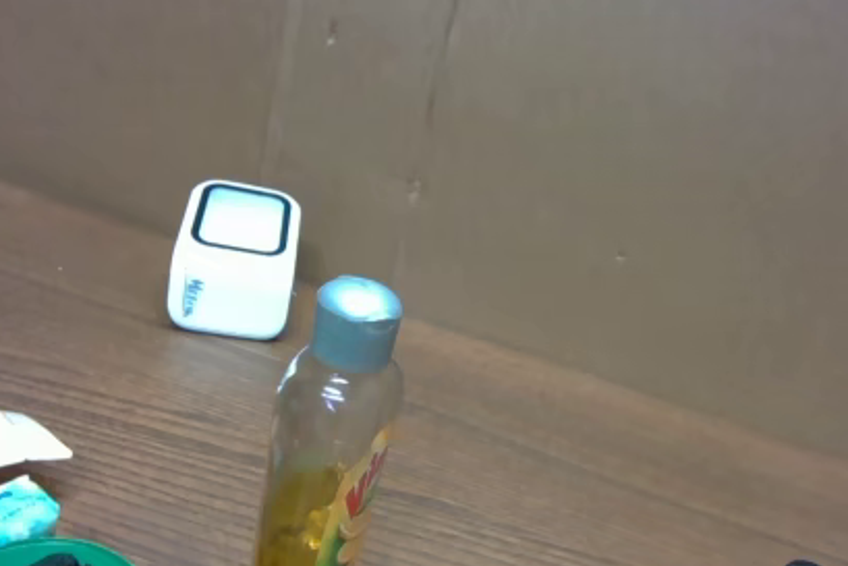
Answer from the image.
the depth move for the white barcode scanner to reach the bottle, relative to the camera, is closer
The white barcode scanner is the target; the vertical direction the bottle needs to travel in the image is up.
